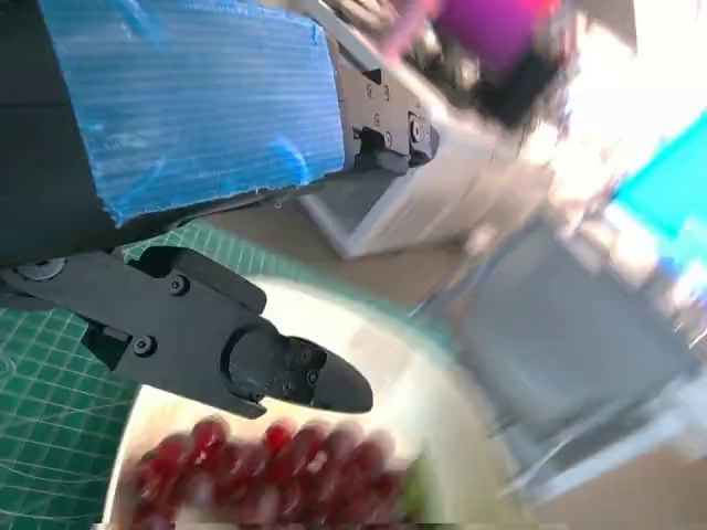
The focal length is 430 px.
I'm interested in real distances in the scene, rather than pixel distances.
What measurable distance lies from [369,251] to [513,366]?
1.086 metres

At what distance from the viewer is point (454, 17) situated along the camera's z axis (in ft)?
5.464

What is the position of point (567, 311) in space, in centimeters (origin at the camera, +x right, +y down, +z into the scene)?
(48.7, 10.0, 97.5)

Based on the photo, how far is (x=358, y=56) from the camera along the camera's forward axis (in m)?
1.546

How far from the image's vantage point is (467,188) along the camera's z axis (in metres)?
2.177

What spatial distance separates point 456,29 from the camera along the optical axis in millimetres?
1681

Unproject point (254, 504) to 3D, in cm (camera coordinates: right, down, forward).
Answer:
(-4.4, 10.8, 19.6)

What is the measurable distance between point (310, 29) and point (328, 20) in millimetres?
1806

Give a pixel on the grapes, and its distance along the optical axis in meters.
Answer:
[254, 469], 0.203 meters

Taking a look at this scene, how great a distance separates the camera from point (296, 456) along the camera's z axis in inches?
8.36

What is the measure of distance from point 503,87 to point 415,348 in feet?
5.980

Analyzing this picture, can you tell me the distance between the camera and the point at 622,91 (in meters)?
3.629

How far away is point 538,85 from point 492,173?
0.530 meters

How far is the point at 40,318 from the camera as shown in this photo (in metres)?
0.236

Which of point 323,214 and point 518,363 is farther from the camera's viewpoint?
point 323,214

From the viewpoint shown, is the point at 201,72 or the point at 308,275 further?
the point at 308,275

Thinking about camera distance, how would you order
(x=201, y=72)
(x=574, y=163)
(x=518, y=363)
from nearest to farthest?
(x=201, y=72), (x=518, y=363), (x=574, y=163)

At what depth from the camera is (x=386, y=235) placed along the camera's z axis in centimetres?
207.1
